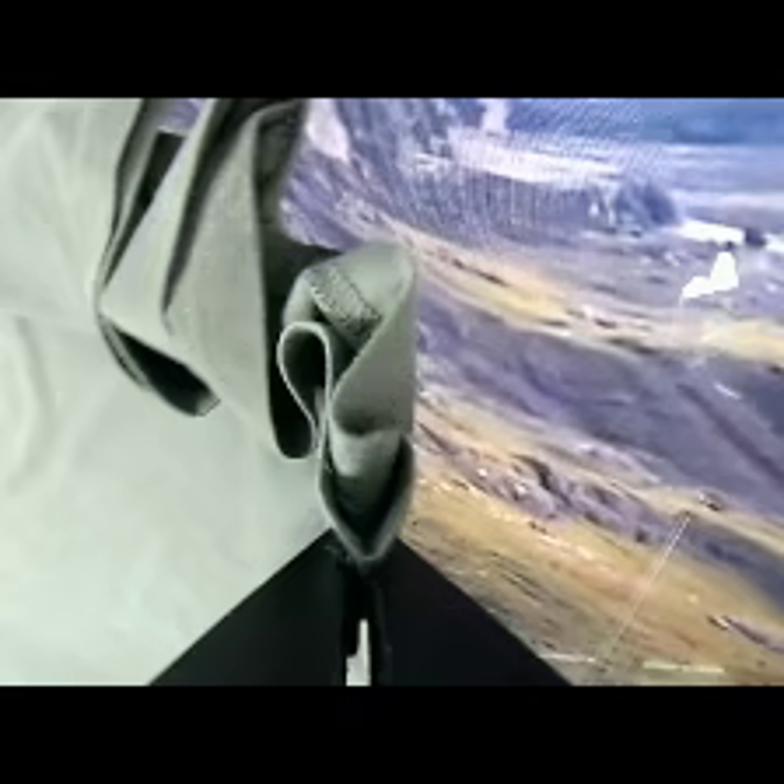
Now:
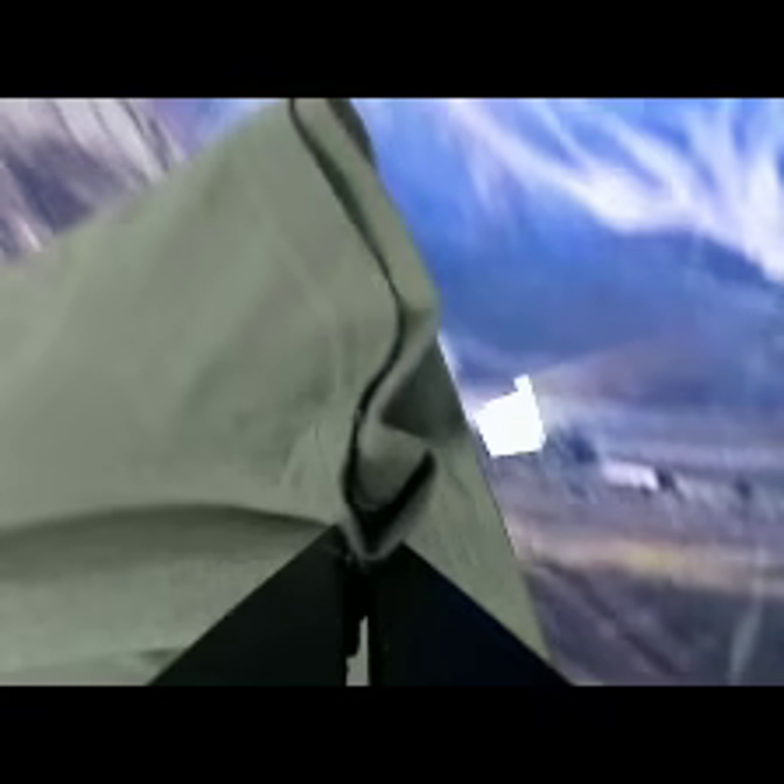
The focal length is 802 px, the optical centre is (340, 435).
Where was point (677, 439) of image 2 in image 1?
[722, 182]
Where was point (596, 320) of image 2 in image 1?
out of view
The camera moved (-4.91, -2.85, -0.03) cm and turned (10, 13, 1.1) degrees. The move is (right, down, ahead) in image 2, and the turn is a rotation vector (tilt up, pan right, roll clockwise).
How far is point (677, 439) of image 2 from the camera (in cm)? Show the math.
Same point in image 1: (722, 182)
Lens distortion: small
Without the rotation = (722, 182) rotated by (-10, -13, -1.1) degrees = (504, 338)
Disparity in x = 504 − 677 = -173 px
Pixels from centre = 504 − 340 = 164 px
Depth = (focal length × move right − pixels from centre × move ahead) ÷ disparity = (802 × (-4.91) − 164 × (-0.03)) ÷ (-173) = (-3937.82 − (-4.92)) ÷ (-173) = -3932.9 ÷ (-173) = 22.7 cm
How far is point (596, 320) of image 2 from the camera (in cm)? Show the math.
Same point in image 1: out of view, so can't triangulate
Depth ≈ 22.8 cm
